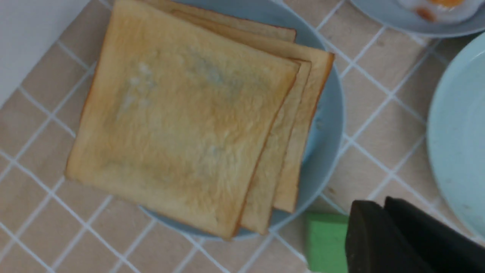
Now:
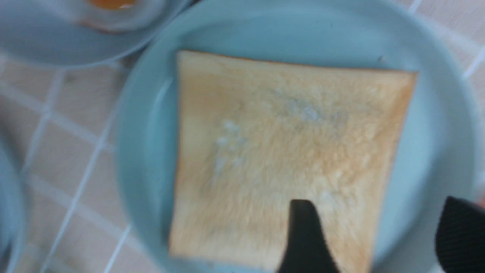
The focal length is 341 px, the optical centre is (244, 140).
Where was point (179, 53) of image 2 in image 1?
out of view
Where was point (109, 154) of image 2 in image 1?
[391, 104]
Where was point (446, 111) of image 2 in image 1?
out of view
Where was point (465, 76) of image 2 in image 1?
out of view
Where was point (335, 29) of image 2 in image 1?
out of view
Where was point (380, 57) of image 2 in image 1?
out of view
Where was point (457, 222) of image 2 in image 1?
on the gripper
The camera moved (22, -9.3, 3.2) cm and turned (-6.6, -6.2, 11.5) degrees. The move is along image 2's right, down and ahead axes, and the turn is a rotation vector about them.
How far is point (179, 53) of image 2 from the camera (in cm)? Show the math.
In image 1: out of view, so can't triangulate
Estimated depth ≈ 18.4 cm
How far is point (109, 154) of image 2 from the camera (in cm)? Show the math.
In image 1: (391, 104)
Lens distortion: small
Corrected for the turn = (391, 104) rotated by (6.6, 6.2, -11.5) degrees = (426, 26)
Shift in x = 426 - 109 = 317 px
Pixels from centre = 426 - 244 = 182 px
Depth = (focal length * move right - pixels from centre * move ahead) / shift = (341 * 22 - 182 * 3.2) / 317 = (7502 - 582.4) / 317 = 6919.6 / 317 = 21.8 cm
